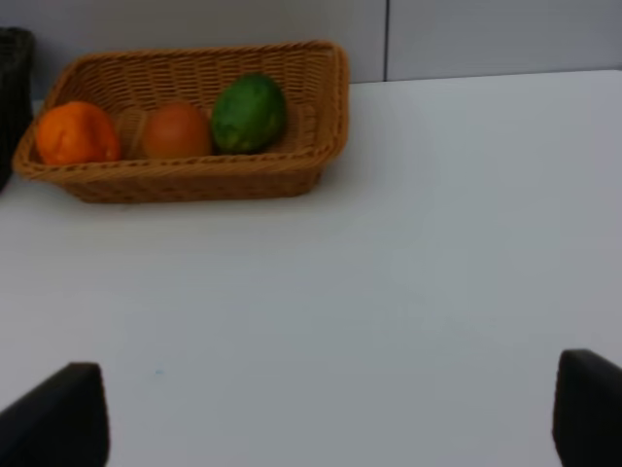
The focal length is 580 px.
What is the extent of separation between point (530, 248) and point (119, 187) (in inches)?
14.38

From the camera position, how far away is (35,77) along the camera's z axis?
694 mm

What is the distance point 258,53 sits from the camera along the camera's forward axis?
0.629 m

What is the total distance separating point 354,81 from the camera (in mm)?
686

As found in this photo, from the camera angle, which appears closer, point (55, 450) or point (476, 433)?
point (55, 450)

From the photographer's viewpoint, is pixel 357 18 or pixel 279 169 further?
pixel 357 18

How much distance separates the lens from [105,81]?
646 mm

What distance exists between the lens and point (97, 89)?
645 millimetres

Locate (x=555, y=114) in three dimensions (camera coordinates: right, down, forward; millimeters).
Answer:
(256, -128, 615)

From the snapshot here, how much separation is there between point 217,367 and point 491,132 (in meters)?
0.366

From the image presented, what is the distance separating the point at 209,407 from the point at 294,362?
68mm

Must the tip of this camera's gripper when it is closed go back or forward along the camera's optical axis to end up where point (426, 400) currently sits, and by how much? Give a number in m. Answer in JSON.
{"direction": "forward", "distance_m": 0.283}

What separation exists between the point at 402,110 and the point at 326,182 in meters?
0.142

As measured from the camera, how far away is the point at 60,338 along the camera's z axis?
1.534 ft

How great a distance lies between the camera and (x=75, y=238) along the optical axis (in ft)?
1.787

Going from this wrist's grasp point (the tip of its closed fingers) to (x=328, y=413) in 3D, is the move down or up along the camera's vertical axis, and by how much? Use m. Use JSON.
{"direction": "down", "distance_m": 0.090}

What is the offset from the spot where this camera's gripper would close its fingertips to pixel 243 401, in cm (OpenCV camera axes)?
(-5.1, 8.5, 29.5)

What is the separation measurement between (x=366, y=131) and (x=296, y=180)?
0.133 m

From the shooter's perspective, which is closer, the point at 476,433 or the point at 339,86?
the point at 476,433

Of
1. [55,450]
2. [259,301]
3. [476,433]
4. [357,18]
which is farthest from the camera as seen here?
[357,18]

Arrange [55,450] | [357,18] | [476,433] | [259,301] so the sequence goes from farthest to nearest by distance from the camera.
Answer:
[357,18] > [259,301] > [476,433] > [55,450]

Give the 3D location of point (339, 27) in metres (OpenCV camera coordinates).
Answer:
(0.032, -0.226, 0.635)

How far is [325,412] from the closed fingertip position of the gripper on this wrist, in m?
0.297

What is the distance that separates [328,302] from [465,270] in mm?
115

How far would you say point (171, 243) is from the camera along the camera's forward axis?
53.0 centimetres

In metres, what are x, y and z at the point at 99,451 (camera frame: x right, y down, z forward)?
(-0.041, 0.042, 0.115)

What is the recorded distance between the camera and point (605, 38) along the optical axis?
0.636 metres
